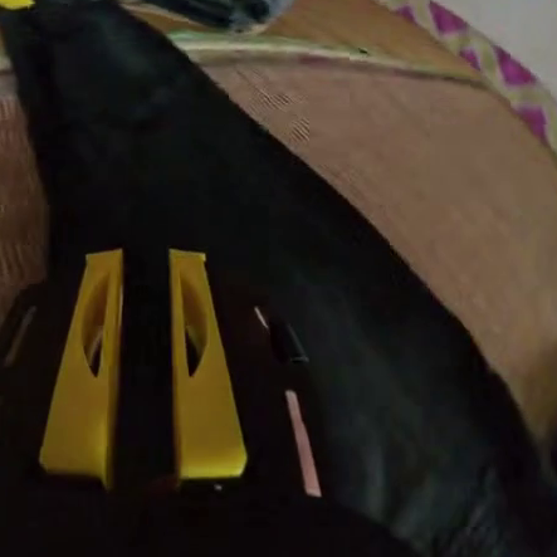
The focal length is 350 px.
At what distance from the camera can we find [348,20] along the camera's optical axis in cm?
110.8

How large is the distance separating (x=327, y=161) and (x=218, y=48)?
322 mm

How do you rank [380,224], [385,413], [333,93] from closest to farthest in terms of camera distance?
[385,413], [380,224], [333,93]

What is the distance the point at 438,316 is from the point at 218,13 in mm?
583

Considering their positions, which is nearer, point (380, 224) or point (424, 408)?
point (424, 408)

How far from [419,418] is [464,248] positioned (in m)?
0.31

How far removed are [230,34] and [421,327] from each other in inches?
23.62

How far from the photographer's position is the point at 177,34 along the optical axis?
0.53 meters

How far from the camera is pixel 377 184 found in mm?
500

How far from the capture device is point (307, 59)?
2.280ft

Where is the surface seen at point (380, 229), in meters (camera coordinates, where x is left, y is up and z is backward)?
(-0.126, 0.057, -0.441)

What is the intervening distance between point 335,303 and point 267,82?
0.41 metres

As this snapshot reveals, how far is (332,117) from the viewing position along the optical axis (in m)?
0.56

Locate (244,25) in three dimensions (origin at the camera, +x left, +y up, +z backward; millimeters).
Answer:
(28, 454, -559)

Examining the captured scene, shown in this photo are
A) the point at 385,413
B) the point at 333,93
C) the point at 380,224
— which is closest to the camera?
the point at 385,413

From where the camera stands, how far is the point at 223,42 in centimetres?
57.8

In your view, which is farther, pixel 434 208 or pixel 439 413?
pixel 434 208

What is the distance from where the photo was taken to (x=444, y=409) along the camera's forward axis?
310 millimetres

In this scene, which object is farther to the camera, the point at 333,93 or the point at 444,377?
the point at 333,93

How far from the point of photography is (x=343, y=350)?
0.30 metres

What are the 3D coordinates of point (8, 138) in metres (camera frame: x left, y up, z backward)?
(0.277, 0.151, -0.282)

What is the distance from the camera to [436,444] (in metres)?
0.29

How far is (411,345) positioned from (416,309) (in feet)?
0.14
